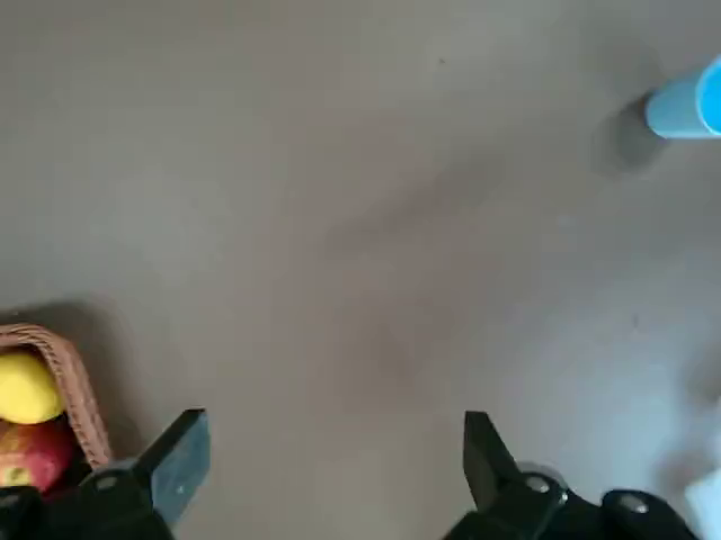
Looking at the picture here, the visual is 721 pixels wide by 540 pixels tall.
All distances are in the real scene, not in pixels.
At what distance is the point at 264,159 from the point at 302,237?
0.297ft

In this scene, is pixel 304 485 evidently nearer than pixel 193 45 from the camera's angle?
No

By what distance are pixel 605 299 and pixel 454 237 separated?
0.213 m

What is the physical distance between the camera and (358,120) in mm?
454

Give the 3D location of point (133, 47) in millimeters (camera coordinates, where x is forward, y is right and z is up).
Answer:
(413, -219, 218)

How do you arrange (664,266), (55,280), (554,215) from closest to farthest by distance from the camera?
(55,280)
(554,215)
(664,266)

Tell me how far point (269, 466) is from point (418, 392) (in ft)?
0.661

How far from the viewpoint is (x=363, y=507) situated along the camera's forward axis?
557 mm

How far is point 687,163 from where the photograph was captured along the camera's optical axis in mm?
510

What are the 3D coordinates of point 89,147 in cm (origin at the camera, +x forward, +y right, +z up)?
(42.7, -26.9, 12.7)

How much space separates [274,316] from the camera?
1.602 ft

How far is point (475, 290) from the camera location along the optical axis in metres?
0.512

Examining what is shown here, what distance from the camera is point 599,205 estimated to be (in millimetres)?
508

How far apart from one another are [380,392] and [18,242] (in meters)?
0.417

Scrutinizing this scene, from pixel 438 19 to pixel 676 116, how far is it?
0.273m

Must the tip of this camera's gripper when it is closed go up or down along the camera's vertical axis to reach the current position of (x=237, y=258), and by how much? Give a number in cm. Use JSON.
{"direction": "up", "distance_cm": 7.0}

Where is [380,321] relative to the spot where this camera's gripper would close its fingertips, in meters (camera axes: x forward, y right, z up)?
(0.349, 0.029, -0.001)

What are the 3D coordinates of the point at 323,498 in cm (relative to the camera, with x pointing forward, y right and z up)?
(54.7, -4.9, -28.1)

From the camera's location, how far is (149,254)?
45.6cm

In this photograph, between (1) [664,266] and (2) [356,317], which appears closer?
(2) [356,317]

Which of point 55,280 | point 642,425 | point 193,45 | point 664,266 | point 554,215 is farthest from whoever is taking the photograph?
point 642,425

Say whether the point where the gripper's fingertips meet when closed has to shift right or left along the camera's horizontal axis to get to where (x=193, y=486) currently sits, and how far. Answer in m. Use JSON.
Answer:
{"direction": "left", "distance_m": 0.043}

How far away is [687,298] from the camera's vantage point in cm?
54.9

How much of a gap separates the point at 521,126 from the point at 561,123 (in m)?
0.047

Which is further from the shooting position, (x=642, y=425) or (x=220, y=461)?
(x=642, y=425)

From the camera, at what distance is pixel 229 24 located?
0.419 metres

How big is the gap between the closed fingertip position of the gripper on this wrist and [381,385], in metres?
0.377
